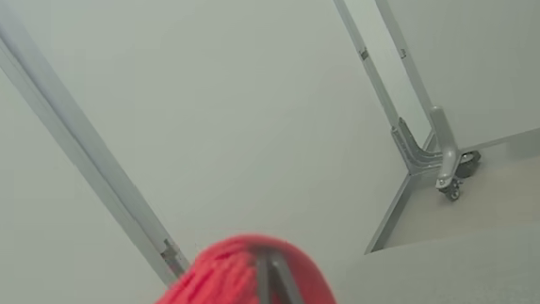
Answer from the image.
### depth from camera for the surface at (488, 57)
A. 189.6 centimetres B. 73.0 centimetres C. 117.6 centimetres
C. 117.6 centimetres

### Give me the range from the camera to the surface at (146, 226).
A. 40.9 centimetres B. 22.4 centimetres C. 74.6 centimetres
C. 74.6 centimetres

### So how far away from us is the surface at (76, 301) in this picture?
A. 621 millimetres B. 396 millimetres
A. 621 millimetres

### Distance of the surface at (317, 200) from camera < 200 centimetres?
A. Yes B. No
A. Yes

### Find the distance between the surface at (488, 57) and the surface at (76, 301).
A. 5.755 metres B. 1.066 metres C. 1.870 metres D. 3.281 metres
B. 1.066 metres

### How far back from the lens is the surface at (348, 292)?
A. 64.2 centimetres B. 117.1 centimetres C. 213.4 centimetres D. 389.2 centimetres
A. 64.2 centimetres

